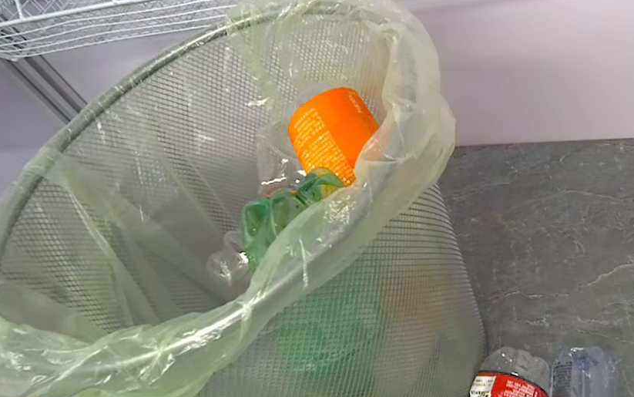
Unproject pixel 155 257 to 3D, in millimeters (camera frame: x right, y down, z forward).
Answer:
(-113, 43, 435)

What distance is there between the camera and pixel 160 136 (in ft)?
1.445

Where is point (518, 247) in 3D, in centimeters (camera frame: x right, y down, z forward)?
(21.2, 4.7, 51.1)

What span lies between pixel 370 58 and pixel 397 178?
5.47 inches

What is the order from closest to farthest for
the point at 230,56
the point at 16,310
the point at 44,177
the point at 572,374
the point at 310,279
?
1. the point at 310,279
2. the point at 16,310
3. the point at 572,374
4. the point at 44,177
5. the point at 230,56

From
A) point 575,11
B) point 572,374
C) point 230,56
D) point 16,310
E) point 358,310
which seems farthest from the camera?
point 575,11

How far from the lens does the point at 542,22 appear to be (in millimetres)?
496

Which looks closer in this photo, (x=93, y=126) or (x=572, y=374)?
(x=572, y=374)

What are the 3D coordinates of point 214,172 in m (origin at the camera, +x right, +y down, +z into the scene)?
(-0.075, -0.018, 0.464)

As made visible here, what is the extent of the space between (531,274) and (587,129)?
0.190 m

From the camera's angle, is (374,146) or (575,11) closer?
(374,146)

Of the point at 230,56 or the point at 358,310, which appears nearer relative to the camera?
the point at 358,310

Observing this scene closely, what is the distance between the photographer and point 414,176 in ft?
0.820

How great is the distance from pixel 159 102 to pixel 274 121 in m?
0.081

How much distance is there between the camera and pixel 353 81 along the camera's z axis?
388 millimetres

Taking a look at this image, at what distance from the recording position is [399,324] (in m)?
0.313

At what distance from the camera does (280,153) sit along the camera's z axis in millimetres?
454

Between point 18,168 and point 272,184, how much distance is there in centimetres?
55.4

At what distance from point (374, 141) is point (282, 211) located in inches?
2.74

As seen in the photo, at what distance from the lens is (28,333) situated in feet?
0.847

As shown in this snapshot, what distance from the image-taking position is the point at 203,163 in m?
0.459

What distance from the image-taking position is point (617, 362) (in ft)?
1.278

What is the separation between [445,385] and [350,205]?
0.215 metres
